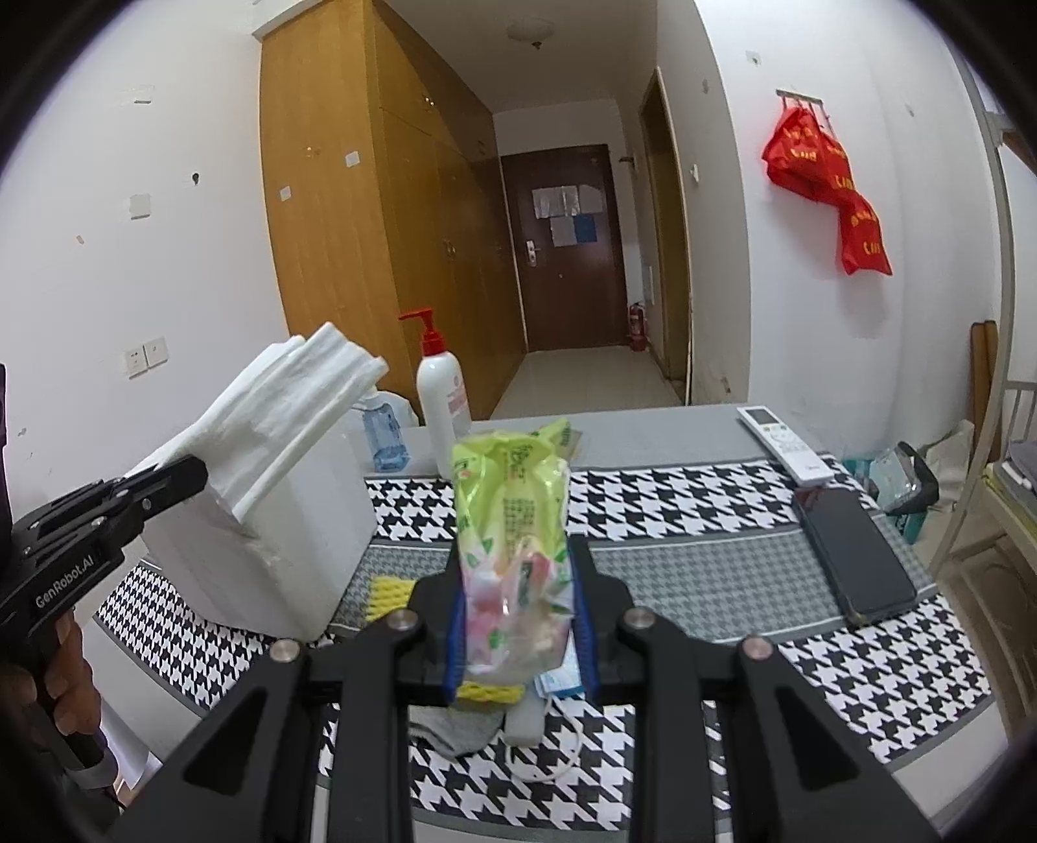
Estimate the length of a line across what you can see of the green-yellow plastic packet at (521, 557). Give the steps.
True size ≈ 2.8 cm
Opposite edges: (460, 559), (568, 557)
Apparent size = √((568 - 460)² + (559 - 557)²) = 108 px
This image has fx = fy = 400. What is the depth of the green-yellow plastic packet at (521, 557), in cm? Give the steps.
Distance from the camera = focal length × true size / apparent size = 400 × 2.8 / 108 = 10.4 cm
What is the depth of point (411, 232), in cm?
149.6
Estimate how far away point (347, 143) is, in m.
1.11
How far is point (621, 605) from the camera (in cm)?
8.3
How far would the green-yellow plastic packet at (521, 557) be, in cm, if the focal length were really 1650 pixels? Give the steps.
Distance from the camera = focal length × true size / apparent size = 1650 × 2.8 / 108 = 42.8 cm
